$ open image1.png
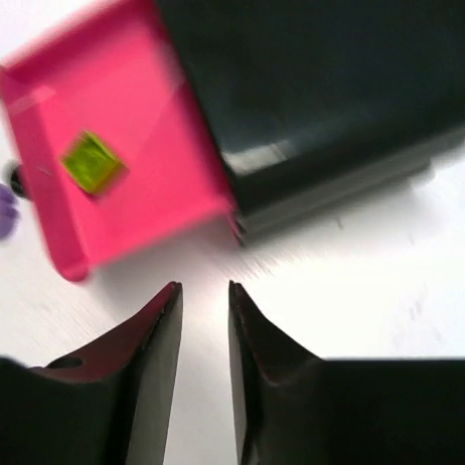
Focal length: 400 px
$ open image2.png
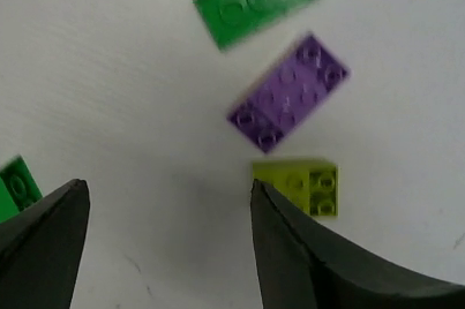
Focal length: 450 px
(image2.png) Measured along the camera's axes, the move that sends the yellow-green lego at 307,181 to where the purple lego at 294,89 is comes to 0.010 m to the left, 0.050 m up and 0.013 m back.
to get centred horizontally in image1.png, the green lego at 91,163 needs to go right.
